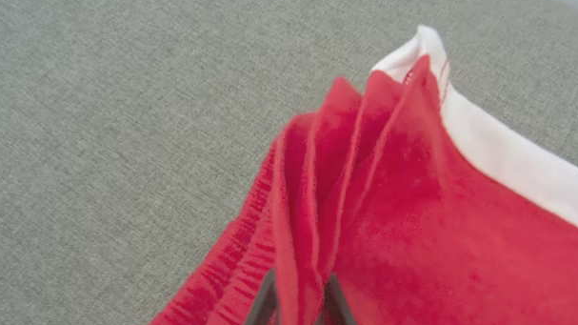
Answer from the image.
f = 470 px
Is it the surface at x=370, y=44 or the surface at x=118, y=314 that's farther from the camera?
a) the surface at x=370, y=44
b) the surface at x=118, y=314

a

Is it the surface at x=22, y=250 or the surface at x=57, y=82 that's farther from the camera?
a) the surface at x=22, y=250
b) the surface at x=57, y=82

b

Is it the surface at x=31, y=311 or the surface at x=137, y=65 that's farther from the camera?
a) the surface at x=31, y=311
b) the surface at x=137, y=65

b

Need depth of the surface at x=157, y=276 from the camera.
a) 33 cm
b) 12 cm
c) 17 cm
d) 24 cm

c

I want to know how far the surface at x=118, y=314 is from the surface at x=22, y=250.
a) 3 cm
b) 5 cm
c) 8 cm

b

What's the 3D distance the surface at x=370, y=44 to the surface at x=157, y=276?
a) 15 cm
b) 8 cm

a

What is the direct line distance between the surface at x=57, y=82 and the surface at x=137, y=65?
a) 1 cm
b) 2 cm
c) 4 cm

c

